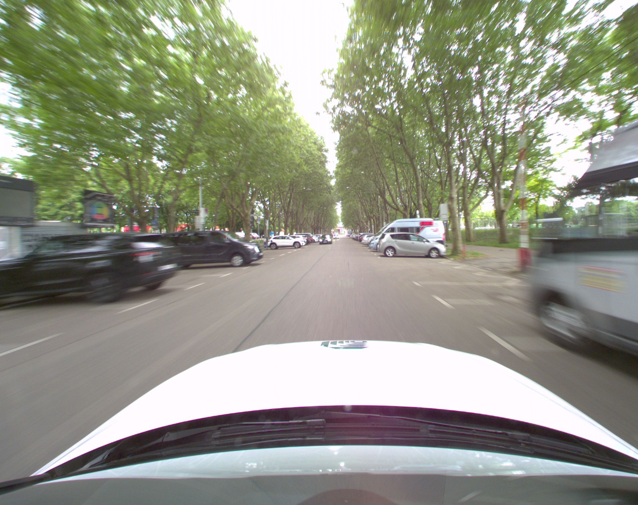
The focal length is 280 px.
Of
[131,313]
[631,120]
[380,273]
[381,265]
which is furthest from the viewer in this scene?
[381,265]

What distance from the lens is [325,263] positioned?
47.6 feet

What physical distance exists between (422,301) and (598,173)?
3952 millimetres

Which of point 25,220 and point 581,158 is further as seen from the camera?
point 25,220

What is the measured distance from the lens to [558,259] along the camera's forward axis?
354cm

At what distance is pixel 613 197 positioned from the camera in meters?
3.54

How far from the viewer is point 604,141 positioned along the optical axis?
2.91 meters

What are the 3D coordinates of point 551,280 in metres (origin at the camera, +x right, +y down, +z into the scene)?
(3.18, 0.38, 3.65)

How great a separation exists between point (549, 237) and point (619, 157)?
1.33 meters

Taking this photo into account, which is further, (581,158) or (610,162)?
(581,158)

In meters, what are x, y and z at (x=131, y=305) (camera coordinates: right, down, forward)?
(-4.43, 1.21, 7.26)

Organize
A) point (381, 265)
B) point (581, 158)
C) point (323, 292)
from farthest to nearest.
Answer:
point (381, 265) → point (323, 292) → point (581, 158)

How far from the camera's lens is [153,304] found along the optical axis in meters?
7.18

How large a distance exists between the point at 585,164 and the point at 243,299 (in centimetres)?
679

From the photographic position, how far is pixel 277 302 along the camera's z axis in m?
6.61

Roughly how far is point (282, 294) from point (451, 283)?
5.17m

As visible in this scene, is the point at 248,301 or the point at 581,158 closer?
the point at 581,158

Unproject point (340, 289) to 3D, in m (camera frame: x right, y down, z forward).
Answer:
(0.63, 1.00, 7.88)

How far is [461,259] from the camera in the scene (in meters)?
16.5

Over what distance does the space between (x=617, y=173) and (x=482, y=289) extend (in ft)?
17.9

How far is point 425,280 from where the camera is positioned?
355 inches

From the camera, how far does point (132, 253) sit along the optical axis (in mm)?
7610

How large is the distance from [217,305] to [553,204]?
257 inches
